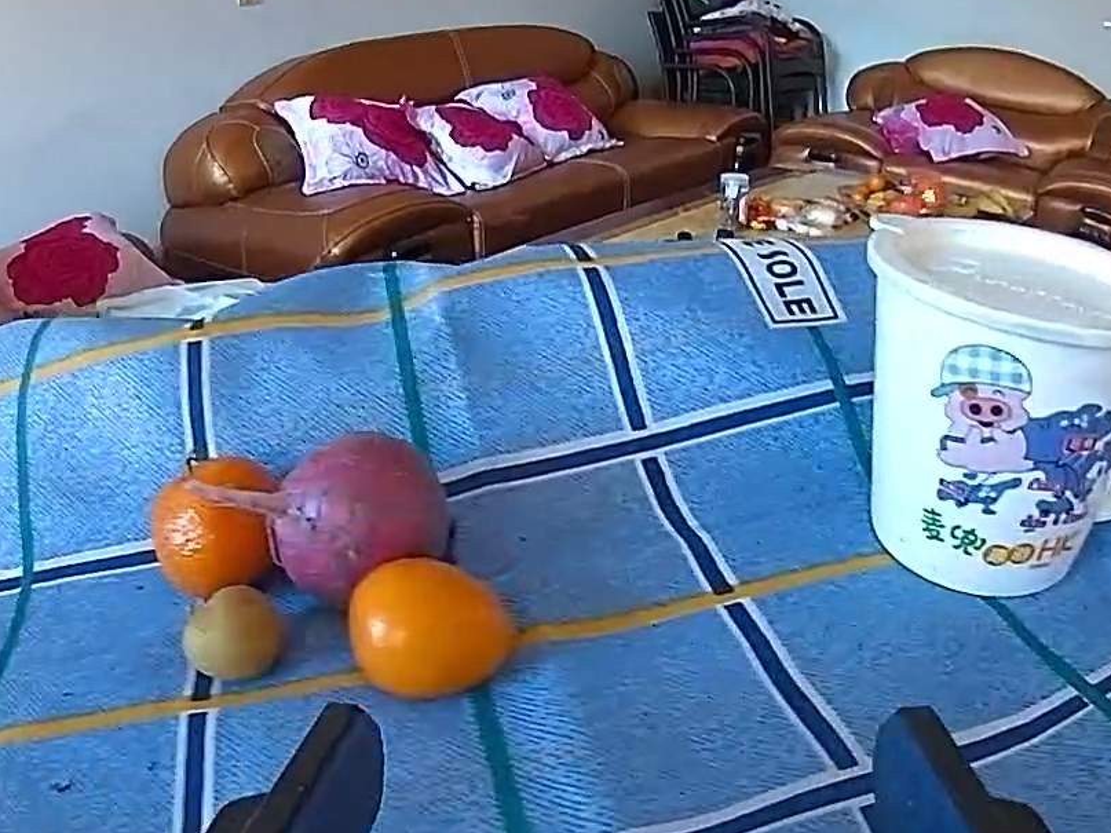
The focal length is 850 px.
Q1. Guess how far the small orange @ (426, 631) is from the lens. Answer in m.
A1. It's about 0.20 m away.

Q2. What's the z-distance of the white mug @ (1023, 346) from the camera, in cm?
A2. Close to 19 cm.

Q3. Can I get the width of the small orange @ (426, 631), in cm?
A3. That'd be about 4 cm.

